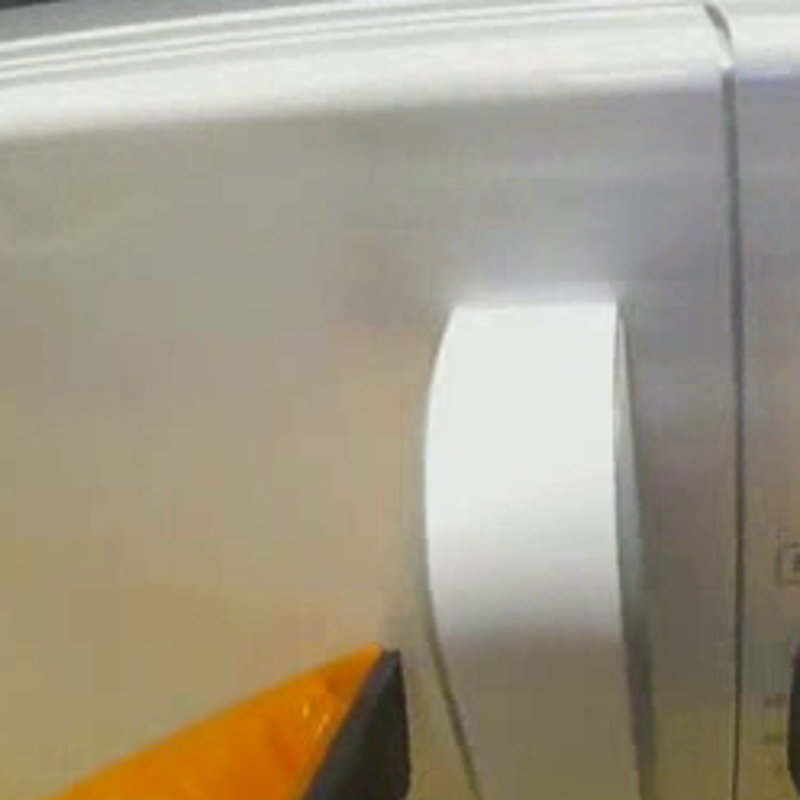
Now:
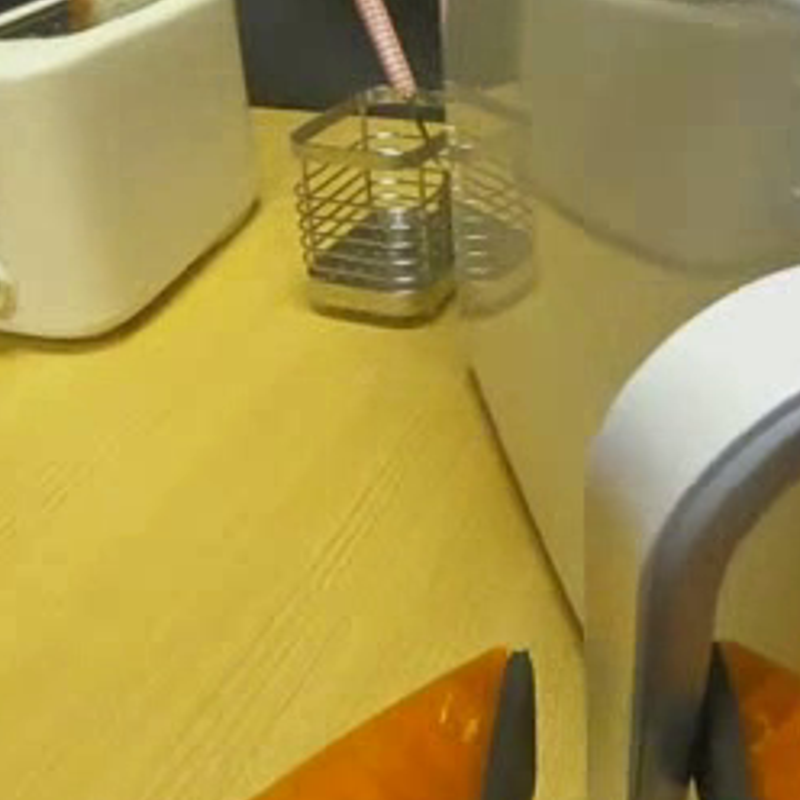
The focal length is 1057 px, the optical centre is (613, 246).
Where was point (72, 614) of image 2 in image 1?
out of view
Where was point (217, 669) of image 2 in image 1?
out of view
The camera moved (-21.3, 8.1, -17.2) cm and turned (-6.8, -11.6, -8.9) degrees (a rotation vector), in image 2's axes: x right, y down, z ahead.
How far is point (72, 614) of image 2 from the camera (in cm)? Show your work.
Match in image 1: out of view, so can't triangulate
Depth by eye ≈ 31.7 cm
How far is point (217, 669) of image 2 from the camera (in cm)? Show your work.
Match in image 1: out of view, so can't triangulate
Depth by eye ≈ 29.7 cm
